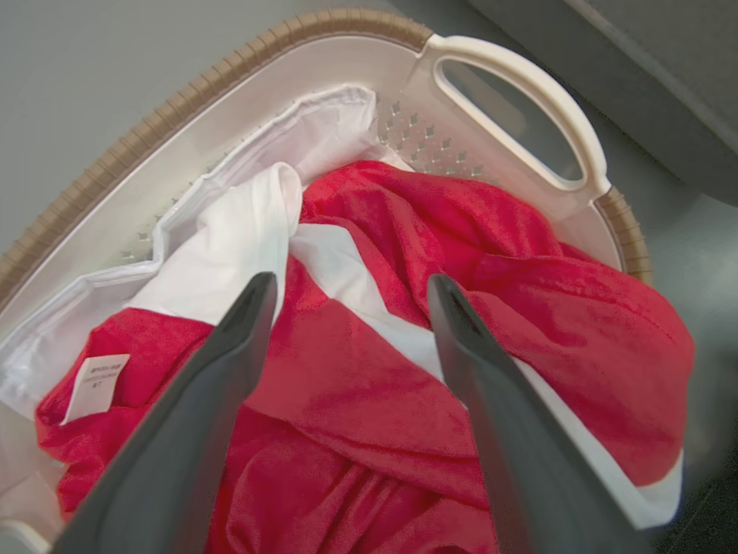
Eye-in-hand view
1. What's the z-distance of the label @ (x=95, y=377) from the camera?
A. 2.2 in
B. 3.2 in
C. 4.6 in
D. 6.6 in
D
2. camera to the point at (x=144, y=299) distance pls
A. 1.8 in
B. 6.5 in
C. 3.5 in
B
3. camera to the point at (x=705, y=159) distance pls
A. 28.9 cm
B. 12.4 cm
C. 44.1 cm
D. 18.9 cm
A
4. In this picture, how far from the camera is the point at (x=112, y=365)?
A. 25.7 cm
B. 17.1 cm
B
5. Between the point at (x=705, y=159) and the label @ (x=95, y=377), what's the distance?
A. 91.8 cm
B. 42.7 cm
B
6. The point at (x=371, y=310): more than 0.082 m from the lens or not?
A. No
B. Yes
B
